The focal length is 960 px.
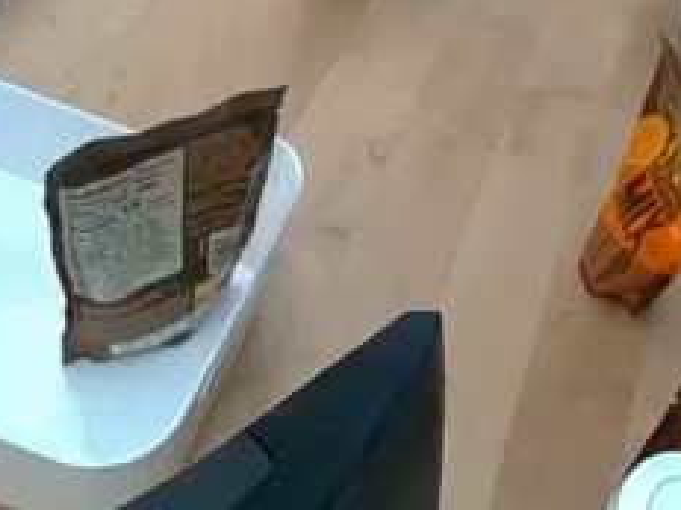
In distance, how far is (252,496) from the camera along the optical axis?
6.8 cm

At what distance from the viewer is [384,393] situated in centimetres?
8.4

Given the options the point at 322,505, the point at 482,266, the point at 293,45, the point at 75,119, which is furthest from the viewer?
the point at 293,45

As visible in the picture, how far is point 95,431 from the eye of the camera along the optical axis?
0.368m

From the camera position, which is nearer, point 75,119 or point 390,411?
point 390,411

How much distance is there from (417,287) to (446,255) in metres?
0.024

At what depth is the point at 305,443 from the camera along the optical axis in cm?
7.6

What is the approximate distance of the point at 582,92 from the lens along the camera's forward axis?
1.667 feet

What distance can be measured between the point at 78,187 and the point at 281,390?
0.436 feet

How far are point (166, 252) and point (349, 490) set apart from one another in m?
0.276

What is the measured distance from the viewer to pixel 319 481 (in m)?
0.070

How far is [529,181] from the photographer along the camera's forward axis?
466 millimetres

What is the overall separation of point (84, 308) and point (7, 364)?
0.055 m

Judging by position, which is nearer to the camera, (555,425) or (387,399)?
(387,399)

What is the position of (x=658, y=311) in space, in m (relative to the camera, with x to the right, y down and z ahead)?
(0.149, 0.027, 0.433)

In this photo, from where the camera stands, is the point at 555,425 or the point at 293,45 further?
the point at 293,45

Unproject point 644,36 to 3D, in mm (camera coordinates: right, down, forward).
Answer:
(180, -130, 542)

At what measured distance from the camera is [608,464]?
387 millimetres

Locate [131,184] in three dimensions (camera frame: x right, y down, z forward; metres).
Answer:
(-0.061, -0.022, 0.303)

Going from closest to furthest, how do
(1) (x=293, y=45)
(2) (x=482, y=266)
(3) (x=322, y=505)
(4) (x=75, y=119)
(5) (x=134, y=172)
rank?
(3) (x=322, y=505)
(5) (x=134, y=172)
(4) (x=75, y=119)
(2) (x=482, y=266)
(1) (x=293, y=45)

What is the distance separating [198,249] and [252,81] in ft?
0.508

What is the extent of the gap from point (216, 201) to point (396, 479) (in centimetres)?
25.6

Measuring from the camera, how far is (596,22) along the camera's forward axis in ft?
1.786
